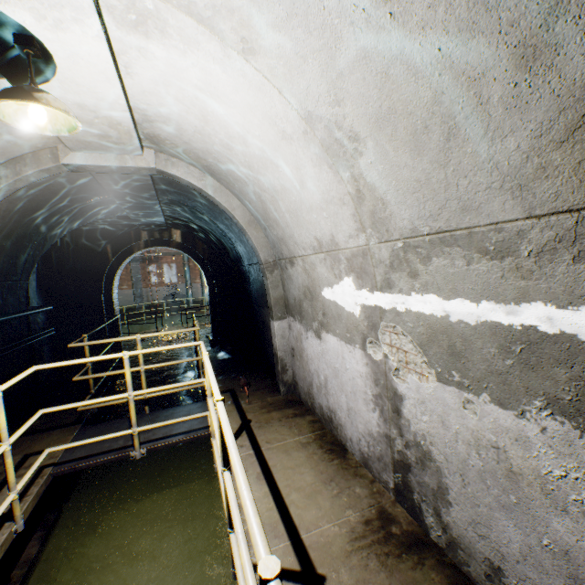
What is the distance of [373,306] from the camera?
2520mm

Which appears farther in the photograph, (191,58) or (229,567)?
(229,567)

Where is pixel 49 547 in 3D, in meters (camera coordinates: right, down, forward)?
(-2.77, 2.91, 3.34)

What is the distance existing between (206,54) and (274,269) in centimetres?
297

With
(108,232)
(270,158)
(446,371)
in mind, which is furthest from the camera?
(108,232)

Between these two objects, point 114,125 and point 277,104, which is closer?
point 277,104

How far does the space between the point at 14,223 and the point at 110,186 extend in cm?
153

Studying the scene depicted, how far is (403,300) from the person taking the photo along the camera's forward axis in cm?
215

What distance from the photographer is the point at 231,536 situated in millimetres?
2045

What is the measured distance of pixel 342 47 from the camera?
4.93ft

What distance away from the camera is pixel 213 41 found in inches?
76.0

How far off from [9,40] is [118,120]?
1.07 metres

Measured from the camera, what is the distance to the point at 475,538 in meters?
1.83

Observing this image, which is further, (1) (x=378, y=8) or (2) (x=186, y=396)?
(2) (x=186, y=396)

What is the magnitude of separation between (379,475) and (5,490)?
3.88 m

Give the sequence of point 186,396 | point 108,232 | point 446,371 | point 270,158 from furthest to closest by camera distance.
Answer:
point 108,232 → point 186,396 → point 270,158 → point 446,371

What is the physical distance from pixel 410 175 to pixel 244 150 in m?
1.96

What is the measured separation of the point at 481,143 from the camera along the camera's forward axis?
1304 mm

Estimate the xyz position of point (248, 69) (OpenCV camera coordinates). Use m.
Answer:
(-0.31, -1.54, 2.02)

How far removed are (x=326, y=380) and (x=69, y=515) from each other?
376cm

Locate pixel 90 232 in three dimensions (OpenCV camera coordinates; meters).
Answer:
(-6.15, -1.83, 8.93)

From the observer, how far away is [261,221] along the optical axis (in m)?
4.36

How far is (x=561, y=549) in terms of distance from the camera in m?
1.39
